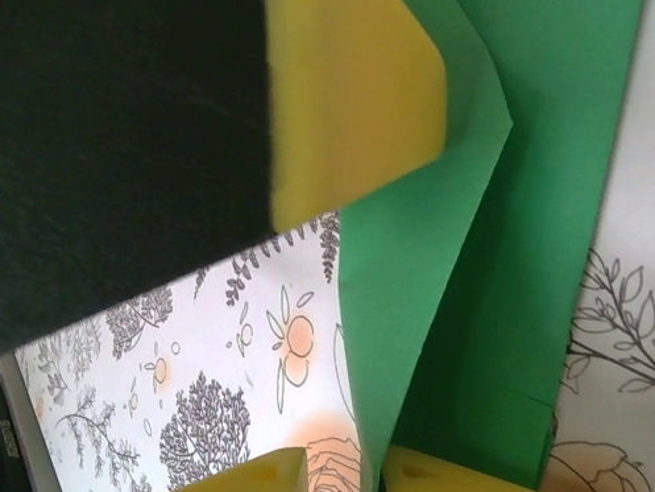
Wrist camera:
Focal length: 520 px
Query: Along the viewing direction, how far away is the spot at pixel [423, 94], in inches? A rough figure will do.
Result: 3 inches
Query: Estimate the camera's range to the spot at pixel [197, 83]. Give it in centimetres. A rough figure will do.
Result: 5 centimetres
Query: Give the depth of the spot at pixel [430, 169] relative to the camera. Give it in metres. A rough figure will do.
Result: 0.09 metres
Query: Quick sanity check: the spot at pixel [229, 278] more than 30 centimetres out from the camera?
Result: no
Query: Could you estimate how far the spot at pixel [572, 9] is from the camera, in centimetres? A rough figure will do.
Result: 9 centimetres
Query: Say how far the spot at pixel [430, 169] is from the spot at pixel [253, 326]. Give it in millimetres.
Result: 75 millimetres
